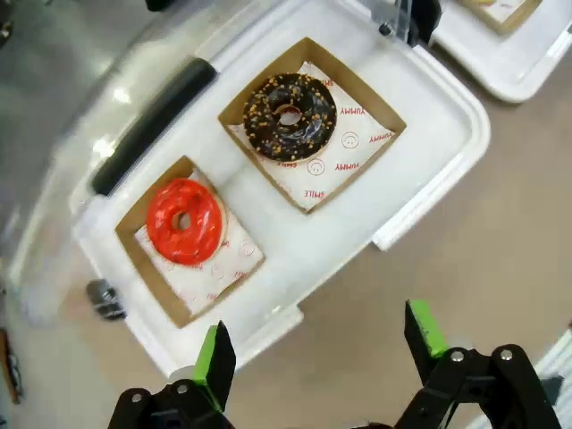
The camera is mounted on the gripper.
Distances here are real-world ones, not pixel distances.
The segment joining point (154,374) and point (468,124) has a length of 0.467 meters.
The segment joining point (168,269) and point (511,409) has a length of 0.340 meters.
The segment joining point (435,239) and point (551,323) has a length of 0.192 meters.
The distance from the camera to point (468,124) is 0.279 meters.
Relative to the camera, point (154,374) sits at a depth of 0.362 meters.
